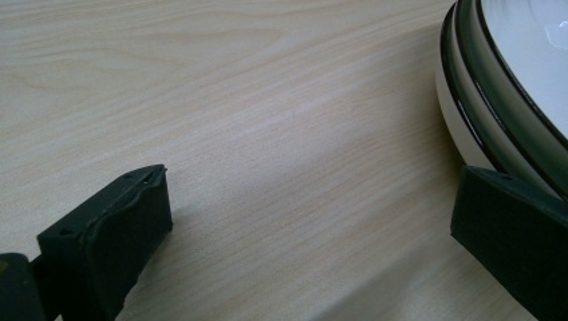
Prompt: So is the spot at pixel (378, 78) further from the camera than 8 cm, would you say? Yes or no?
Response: yes

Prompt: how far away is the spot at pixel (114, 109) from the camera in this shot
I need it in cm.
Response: That's 11.9 cm.

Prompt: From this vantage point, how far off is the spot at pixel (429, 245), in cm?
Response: It's roughly 10.8 cm from the lens.

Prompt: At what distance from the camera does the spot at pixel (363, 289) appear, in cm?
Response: That's 9.8 cm.

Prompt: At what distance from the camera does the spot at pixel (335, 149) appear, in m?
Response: The depth is 0.124 m.

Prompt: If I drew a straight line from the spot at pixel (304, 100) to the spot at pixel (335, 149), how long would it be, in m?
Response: It's about 0.028 m.

